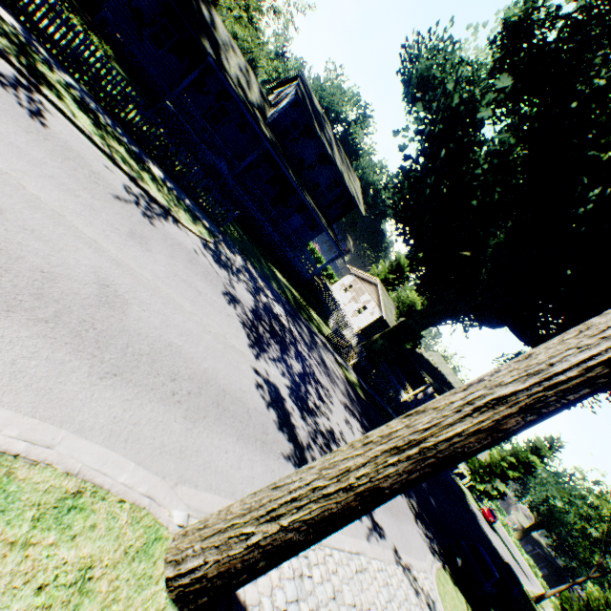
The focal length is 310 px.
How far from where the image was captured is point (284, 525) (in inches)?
131

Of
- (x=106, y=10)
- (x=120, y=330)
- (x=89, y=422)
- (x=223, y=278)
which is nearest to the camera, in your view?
(x=89, y=422)

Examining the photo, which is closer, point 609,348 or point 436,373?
point 609,348

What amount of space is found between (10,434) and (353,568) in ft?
25.1

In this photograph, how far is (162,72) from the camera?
781 inches

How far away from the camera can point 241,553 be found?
3404mm

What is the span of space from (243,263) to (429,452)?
42.8 ft

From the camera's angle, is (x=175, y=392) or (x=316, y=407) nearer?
(x=175, y=392)

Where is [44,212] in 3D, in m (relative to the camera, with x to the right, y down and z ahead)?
(-4.79, -1.71, 5.61)

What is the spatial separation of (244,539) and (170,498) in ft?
5.15

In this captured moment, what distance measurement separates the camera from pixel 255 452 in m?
6.74

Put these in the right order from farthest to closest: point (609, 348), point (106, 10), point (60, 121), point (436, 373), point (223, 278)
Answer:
point (436, 373), point (106, 10), point (223, 278), point (60, 121), point (609, 348)

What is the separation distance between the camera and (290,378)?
36.9 feet

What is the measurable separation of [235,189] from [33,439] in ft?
63.8

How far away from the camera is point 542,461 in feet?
148

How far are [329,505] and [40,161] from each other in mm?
8329

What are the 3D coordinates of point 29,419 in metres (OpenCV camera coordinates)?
(-3.17, 1.31, 3.50)

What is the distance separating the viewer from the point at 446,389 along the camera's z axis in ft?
130

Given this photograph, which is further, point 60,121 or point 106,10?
point 106,10

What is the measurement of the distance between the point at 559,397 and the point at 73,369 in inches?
231

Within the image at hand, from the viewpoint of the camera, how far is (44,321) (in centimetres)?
436

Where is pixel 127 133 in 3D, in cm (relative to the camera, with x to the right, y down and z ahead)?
(-676, -654, 1160)

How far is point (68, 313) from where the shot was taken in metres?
4.77
